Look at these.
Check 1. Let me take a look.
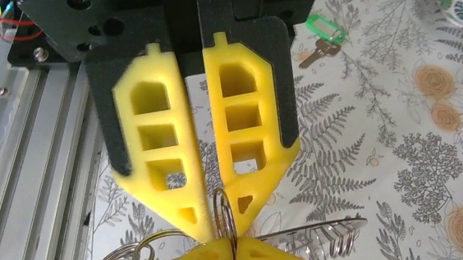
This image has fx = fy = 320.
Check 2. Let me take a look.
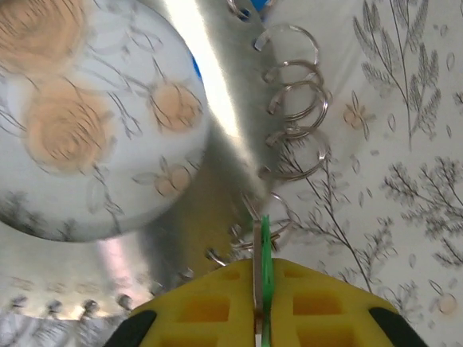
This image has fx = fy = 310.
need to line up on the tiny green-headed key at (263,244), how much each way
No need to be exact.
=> right: 0 mm, then up: 19 mm
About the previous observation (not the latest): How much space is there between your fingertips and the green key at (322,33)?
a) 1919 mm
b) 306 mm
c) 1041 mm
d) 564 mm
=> b) 306 mm
